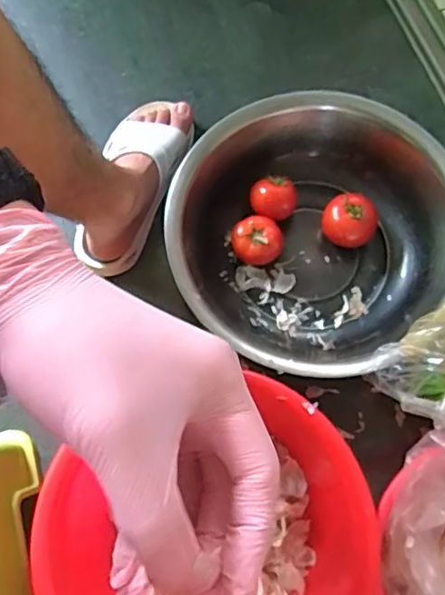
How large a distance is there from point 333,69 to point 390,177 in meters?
0.23

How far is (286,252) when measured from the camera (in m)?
0.78

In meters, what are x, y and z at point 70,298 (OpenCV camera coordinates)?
(-0.054, 0.000, 0.199)

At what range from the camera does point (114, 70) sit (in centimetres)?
90.6

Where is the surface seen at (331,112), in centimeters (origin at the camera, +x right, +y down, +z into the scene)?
(14.5, -24.6, 74.4)

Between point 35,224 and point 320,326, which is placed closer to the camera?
point 35,224

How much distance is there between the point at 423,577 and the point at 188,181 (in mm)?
521

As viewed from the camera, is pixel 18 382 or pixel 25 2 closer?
pixel 18 382

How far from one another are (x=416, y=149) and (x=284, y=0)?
37.8 centimetres

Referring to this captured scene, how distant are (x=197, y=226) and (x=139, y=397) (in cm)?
58.9

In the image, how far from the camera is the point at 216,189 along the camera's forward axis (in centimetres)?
77.2

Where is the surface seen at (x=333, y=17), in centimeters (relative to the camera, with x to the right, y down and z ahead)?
(18.1, -45.5, 90.6)

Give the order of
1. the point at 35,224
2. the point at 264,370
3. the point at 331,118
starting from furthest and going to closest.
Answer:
the point at 331,118
the point at 264,370
the point at 35,224

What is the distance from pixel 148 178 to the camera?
73.9 centimetres

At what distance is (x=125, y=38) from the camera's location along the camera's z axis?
0.92m

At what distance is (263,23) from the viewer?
2.961ft

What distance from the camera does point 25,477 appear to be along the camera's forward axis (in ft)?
2.32

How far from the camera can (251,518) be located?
207 mm

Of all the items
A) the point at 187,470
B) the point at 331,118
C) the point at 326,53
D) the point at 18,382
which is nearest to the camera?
the point at 18,382

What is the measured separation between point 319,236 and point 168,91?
334mm

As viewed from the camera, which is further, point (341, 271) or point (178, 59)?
point (178, 59)

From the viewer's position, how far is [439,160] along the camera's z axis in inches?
28.70

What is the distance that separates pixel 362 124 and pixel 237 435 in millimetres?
631
